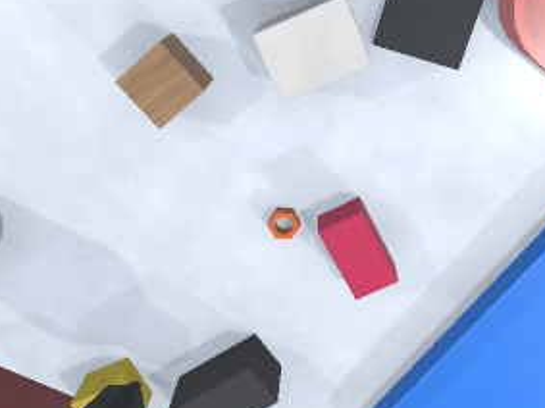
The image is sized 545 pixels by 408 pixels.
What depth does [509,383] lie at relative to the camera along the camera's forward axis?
0.50 m

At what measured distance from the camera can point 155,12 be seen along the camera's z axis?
0.42 metres

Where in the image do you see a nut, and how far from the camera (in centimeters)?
(282, 231), 46.4 centimeters

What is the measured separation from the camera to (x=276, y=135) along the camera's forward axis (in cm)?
44.6

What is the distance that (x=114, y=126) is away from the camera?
1.483ft

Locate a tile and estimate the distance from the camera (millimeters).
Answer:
(430, 10), 402 millimeters

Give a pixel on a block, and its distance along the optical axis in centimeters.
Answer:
(312, 45), 37.4 centimeters

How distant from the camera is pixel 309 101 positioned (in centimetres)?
43.5

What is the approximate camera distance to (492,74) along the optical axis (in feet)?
1.37
